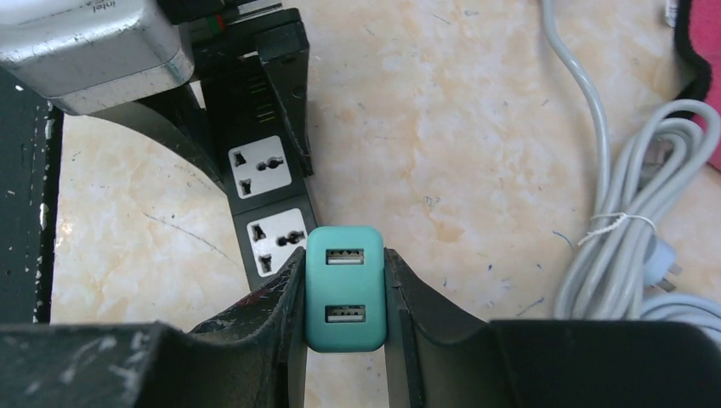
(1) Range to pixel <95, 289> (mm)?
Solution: 251 mm
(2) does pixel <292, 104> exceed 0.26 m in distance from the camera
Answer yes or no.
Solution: No
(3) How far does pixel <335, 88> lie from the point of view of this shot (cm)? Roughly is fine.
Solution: 28 cm
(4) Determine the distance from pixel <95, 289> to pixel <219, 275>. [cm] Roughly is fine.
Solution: 9 cm
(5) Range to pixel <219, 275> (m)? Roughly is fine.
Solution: 0.25 m
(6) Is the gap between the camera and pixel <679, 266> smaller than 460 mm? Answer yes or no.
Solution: Yes
